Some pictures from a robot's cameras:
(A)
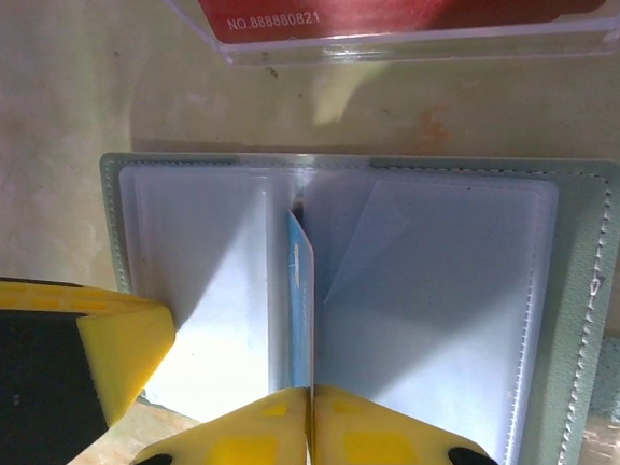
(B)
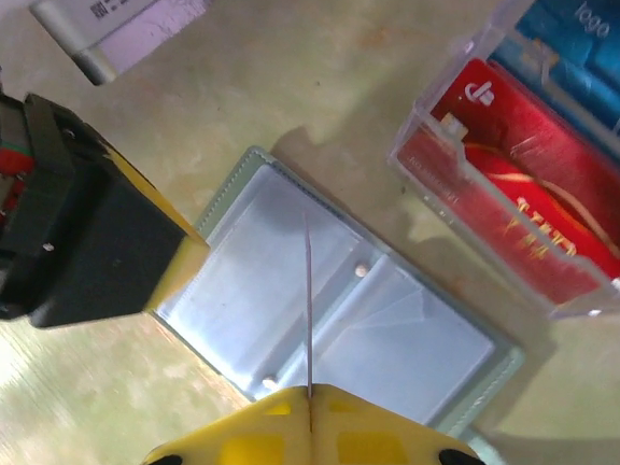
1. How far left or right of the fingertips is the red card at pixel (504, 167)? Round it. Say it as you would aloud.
Right: three inches.
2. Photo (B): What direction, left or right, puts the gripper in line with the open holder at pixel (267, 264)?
Left.
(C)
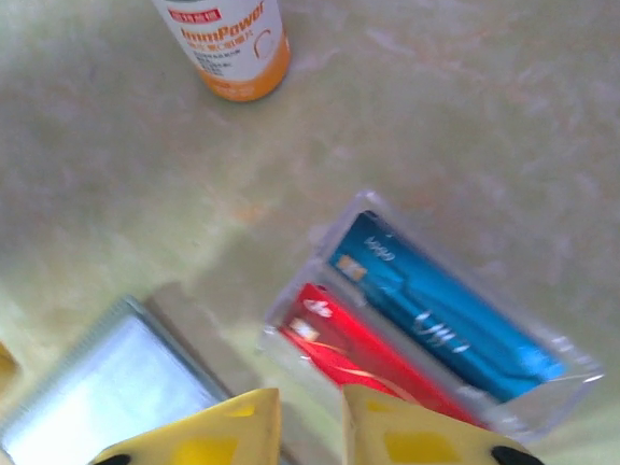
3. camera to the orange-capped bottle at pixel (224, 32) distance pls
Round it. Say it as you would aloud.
Seven inches.
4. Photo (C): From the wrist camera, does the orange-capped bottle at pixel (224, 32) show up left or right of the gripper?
Left.
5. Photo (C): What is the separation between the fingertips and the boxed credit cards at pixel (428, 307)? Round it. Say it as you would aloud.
Three inches.
